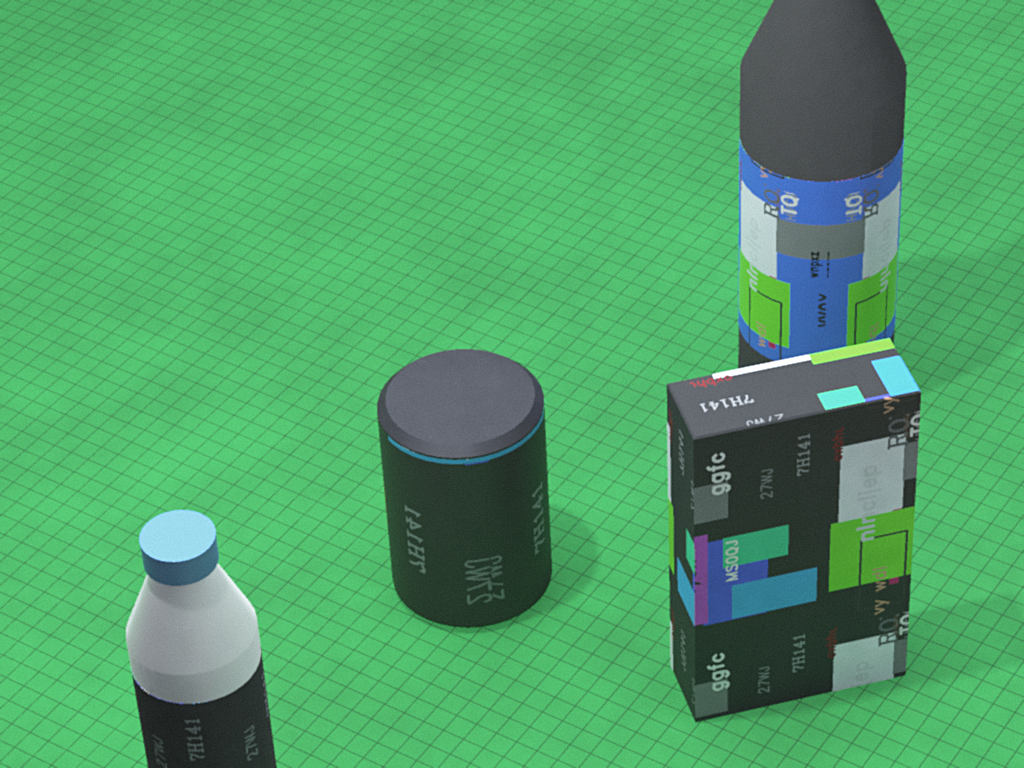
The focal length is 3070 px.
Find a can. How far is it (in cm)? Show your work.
Position in the image: (466, 487)
Edges: (458, 349), (471, 627)
Size in pixels = sqrt((471 - 458)^2 + (627 - 349)^2) = 278 px
Physical size ≈ 12.7 cm
Distance from the camera = focal length * physical size / size in pixels = 3070 * 12.7 / 278 = 140.2 cm
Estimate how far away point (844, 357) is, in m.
1.273
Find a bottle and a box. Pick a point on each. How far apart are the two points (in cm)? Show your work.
Bottle: pixel (196, 654), depth ≈ 121.5 cm
Box: pixel (791, 527), depth ≈ 128.4 cm
Offset in the image plane ≈ 24.7 cm
Depth offset = 128.4 - 121.5 = 6.9 cm
Straight-line distance = sqrt(offset in the image plane^2 + depth offset^2) = sqrt(24.7^2 + 6.9^2) = 25.6 cm
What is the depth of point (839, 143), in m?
1.381
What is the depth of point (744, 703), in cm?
134.3
